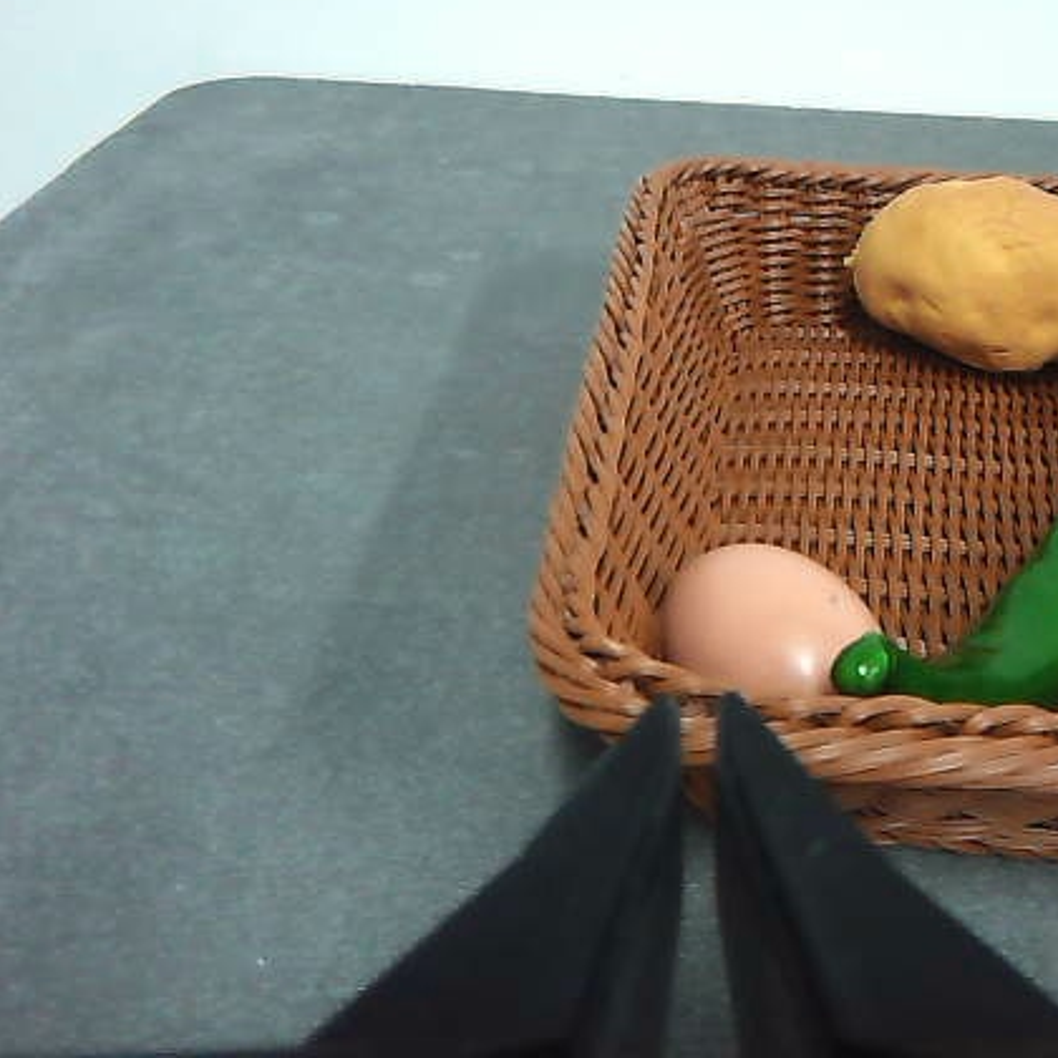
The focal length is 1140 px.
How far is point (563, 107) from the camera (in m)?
0.677
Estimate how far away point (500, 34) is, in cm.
68.0
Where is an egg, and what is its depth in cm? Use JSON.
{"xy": [762, 618], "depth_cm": 24.0}
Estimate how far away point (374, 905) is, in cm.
23.0
